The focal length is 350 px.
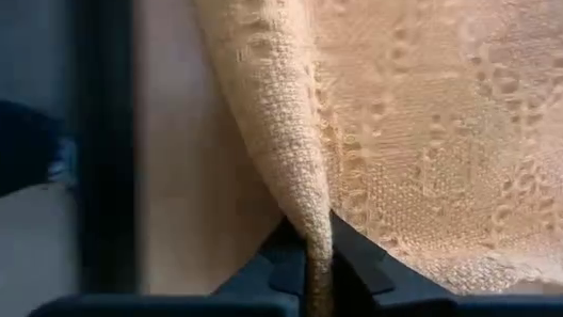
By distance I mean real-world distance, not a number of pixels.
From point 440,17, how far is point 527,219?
0.278 feet

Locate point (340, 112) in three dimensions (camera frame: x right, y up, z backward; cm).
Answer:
(2.0, 1.5, -11.8)

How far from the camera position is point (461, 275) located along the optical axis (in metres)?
0.124

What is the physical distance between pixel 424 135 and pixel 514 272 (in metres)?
0.066

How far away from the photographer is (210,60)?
0.106 metres

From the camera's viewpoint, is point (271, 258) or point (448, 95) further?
point (448, 95)

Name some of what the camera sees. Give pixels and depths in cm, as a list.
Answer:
- tan towel (303, 207): 9.3 cm

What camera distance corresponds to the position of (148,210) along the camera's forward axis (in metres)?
0.105

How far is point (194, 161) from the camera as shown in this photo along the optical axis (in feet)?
0.350

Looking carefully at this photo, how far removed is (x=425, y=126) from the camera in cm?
12.3

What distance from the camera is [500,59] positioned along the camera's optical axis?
12.6 cm

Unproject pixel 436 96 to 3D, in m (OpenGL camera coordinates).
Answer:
(0.055, 0.022, -0.123)

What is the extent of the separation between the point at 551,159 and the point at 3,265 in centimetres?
19.1

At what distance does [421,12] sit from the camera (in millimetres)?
119

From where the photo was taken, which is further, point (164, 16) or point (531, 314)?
point (164, 16)

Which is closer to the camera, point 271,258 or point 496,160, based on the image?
point 271,258

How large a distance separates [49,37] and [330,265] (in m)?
0.096

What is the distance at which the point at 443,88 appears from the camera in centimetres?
12.3
